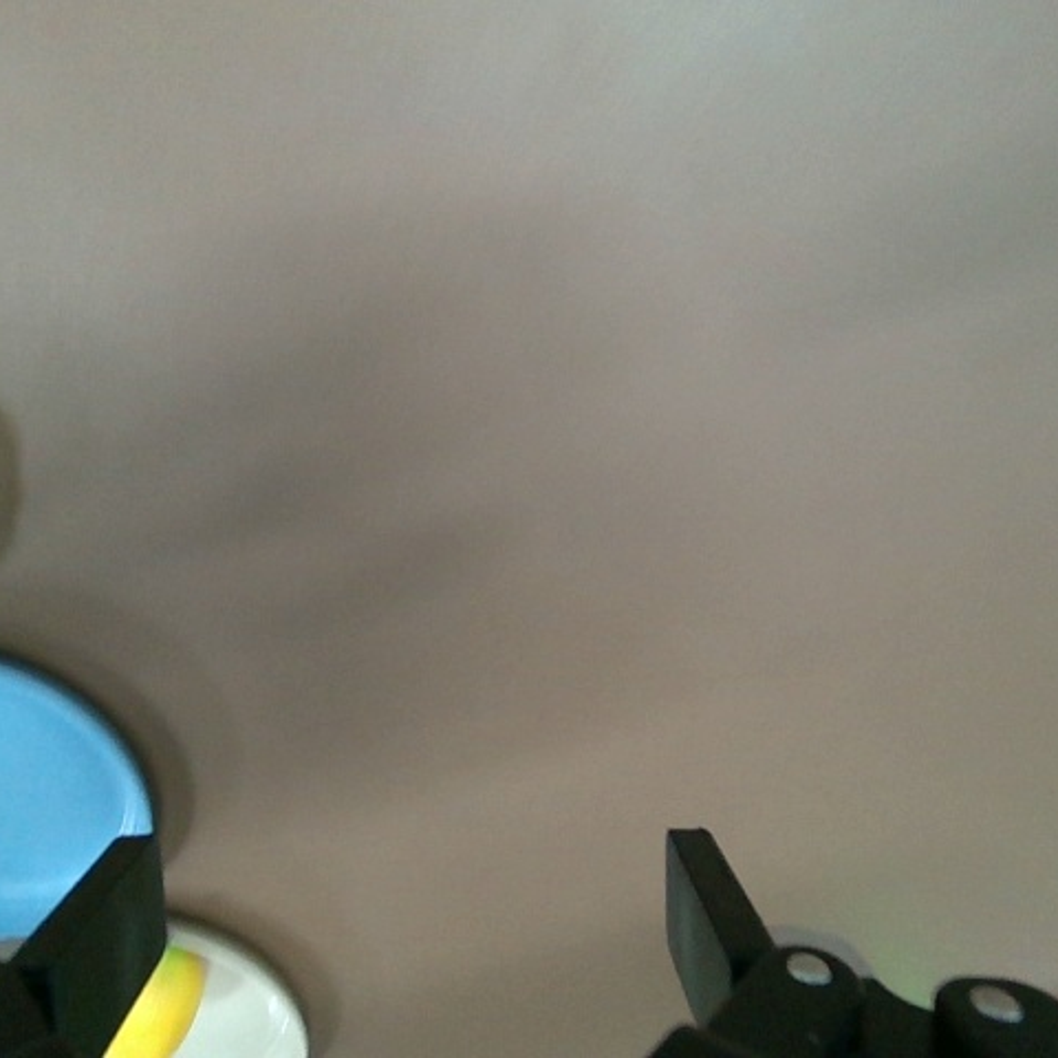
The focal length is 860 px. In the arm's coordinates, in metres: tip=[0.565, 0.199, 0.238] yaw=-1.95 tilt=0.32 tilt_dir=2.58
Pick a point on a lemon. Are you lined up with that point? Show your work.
Lemon: pixel (164, 1008)
Going straight down, the gripper lands at: (476, 434)
Gap right in the image ≈ -0.182 m
Gap up in the image ≈ -0.331 m
Image right, in the arm's axes = (cos(yaw), sin(yaw)) = (cos(-1.95), sin(-1.95)) = (-0.370, -0.929)
Image up, in the arm's axes = (-sin(yaw), cos(yaw)) = (0.929, -0.370)
Move = gap right * image right + gap up * image up = -0.182 * (-0.370, -0.929) + (-0.331) * (0.929, -0.370) = (-0.240, 0.292) m
New position = tip + move = (0.565, 0.199) + (-0.240, 0.292) = (0.325, 0.491) m
Distance to move = sqrt((-0.240)^2 + 0.292^2) = 0.378 m
Lined up (within 0.02 m)? 0.378 >= 0.02, so no
